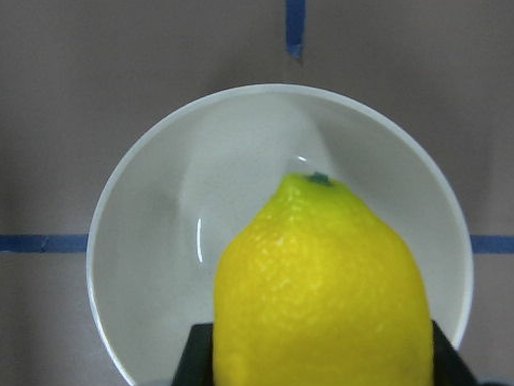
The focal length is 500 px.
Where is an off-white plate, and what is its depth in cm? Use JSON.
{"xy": [198, 176], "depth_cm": 24.2}
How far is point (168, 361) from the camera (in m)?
0.223
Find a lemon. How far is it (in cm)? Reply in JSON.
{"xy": [322, 324], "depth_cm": 11.7}
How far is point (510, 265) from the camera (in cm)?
26.1
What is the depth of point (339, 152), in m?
0.245
